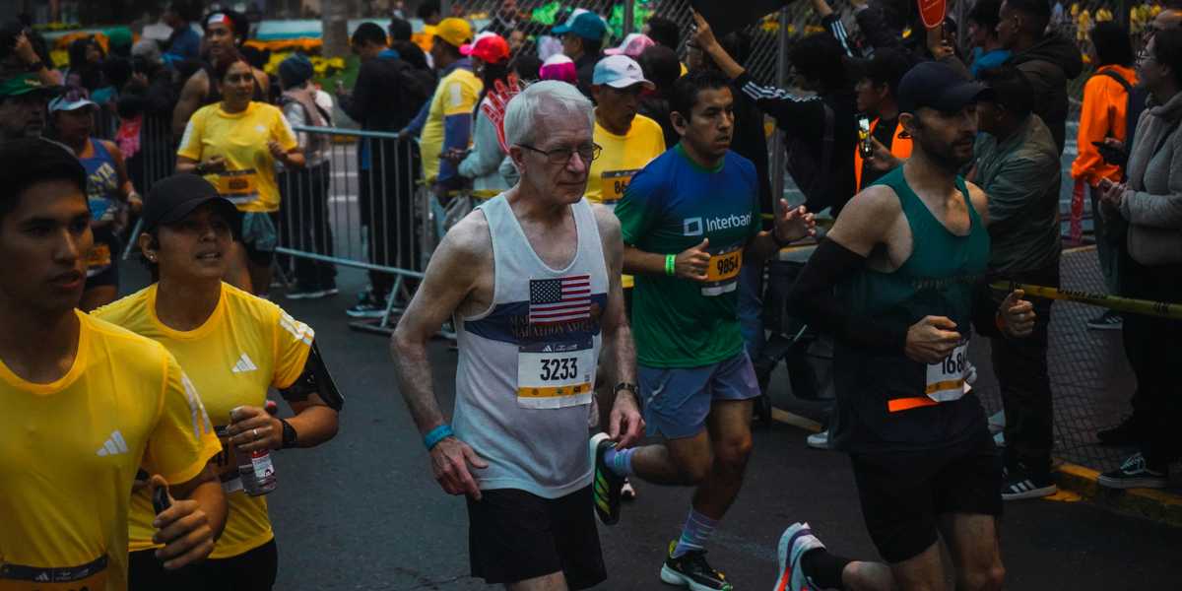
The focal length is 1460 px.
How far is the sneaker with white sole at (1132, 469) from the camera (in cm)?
672.7
